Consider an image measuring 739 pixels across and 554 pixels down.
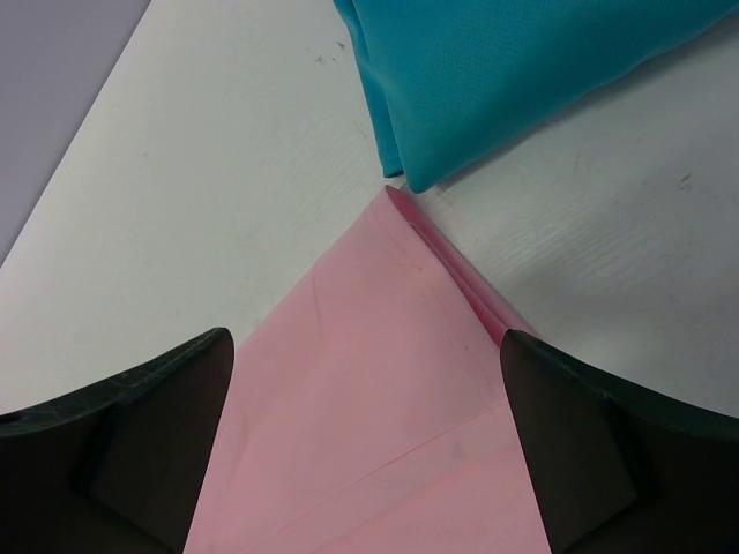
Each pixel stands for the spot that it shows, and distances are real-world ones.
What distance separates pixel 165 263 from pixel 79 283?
137mm

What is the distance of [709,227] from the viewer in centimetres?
17.4

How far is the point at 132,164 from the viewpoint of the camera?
0.38 metres

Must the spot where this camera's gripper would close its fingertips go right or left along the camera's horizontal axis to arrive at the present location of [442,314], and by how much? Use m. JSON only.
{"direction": "right", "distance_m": 0.042}

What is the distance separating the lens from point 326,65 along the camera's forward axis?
0.27m

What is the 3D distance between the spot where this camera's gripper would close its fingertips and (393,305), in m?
0.10

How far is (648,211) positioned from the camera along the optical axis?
0.18 metres

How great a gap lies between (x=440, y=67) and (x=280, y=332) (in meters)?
0.18

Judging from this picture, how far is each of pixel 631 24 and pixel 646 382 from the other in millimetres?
136

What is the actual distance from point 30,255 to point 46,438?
52.0 cm

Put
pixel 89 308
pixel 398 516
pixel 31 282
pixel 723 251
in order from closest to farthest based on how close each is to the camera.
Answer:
pixel 723 251 → pixel 398 516 → pixel 89 308 → pixel 31 282

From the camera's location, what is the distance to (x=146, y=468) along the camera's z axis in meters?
0.09

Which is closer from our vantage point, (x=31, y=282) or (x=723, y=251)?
(x=723, y=251)

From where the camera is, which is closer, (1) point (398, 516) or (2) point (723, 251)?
(2) point (723, 251)

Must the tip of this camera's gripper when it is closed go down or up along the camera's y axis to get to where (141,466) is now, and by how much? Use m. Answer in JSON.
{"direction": "down", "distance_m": 0.020}

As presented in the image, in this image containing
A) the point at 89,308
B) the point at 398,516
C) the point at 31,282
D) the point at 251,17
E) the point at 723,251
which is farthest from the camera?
the point at 31,282

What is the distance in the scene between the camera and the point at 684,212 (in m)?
0.18

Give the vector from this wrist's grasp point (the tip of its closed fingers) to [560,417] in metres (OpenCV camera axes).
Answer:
(0.046, 0.013, -0.049)

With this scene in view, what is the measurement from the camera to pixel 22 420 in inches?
2.93

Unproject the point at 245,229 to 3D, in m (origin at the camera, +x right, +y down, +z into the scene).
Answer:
(-0.082, -0.031, 0.307)

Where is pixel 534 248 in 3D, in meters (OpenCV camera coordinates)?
(0.077, -0.012, 0.209)

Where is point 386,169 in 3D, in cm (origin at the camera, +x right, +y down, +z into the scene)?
(1.0, -5.6, 23.9)

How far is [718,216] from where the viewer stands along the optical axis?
6.78 inches

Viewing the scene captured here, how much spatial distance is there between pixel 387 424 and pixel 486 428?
0.185ft

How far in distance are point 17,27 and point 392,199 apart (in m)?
0.32

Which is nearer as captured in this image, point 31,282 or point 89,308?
point 89,308

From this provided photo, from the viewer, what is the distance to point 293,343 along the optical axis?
0.941 feet
